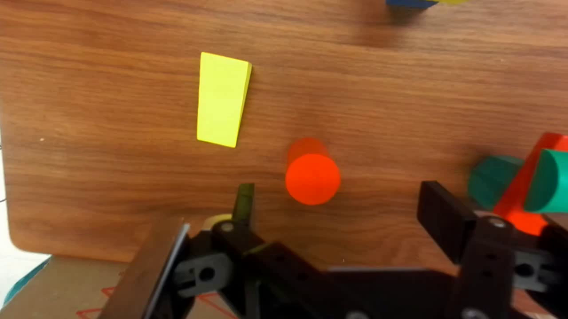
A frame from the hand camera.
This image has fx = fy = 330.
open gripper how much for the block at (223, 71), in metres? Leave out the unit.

0.031

